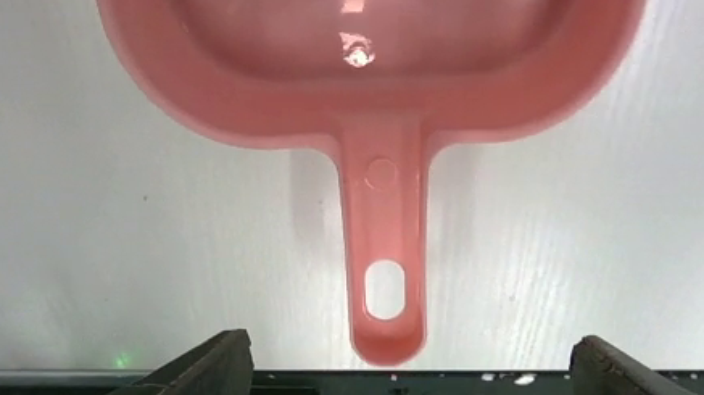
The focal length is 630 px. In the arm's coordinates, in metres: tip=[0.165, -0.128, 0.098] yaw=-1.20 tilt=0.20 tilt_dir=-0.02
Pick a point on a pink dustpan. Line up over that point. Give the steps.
Pink dustpan: pixel (374, 24)
Where the gripper would land: (393, 213)
Error right in the picture ≈ -0.003 m
Error up in the picture ≈ 0.047 m
Picture right, in the arm's axes = (cos(yaw), sin(yaw)) = (cos(-1.20), sin(-1.20)) = (0.362, -0.932)
Picture up, in the arm's axes = (-sin(yaw), cos(yaw)) = (0.932, 0.362)
Move = error right × picture right + error up × picture up = -0.003 × (0.362, -0.932) + 0.047 × (0.932, 0.362) = (0.043, 0.020) m
Goal = tip + move = (0.165, -0.128) + (0.043, 0.020) = (0.208, -0.108) m
Distance to move = √(0.043² + 0.020²) = 0.047 m
Lined up already (within 0.02 m)? 0.047 ≥ 0.02, so no
